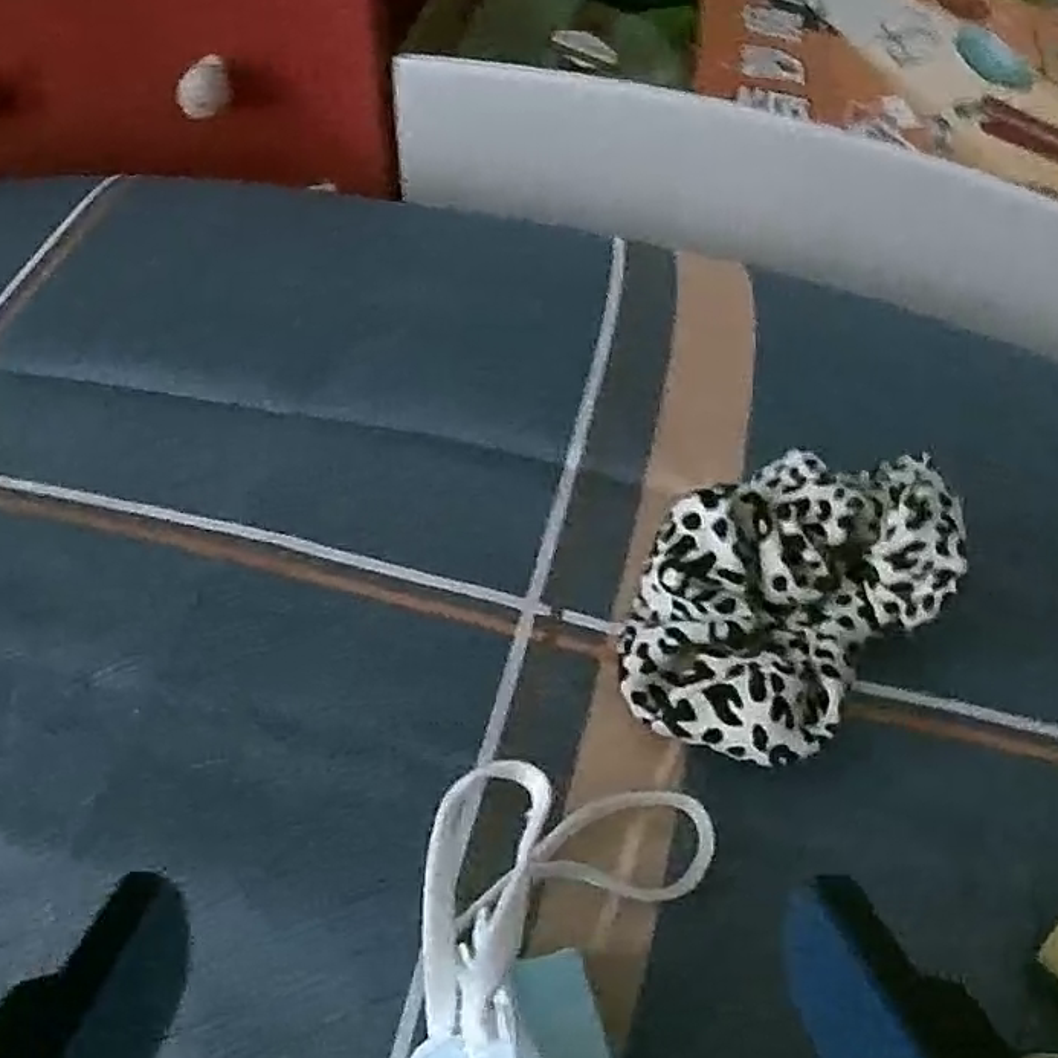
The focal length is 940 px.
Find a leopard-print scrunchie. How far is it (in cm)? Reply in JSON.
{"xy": [768, 579], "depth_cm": 21.2}
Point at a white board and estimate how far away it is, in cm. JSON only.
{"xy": [657, 165], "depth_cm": 30.7}
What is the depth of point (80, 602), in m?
0.224
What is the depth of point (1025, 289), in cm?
29.7
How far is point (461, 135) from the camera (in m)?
0.318
